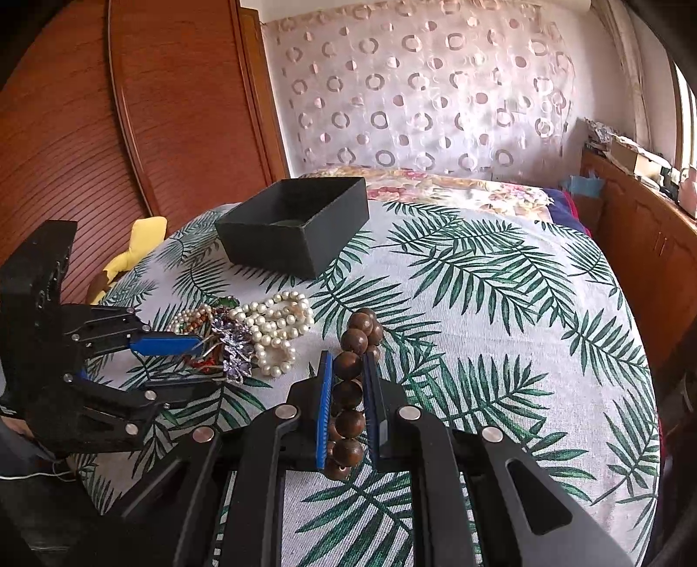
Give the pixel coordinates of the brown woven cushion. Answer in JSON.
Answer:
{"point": null}
Find a patterned curtain. Give the pixel, then the depth in m. Answer in JSON.
Answer:
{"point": [436, 87], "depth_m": 1.40}
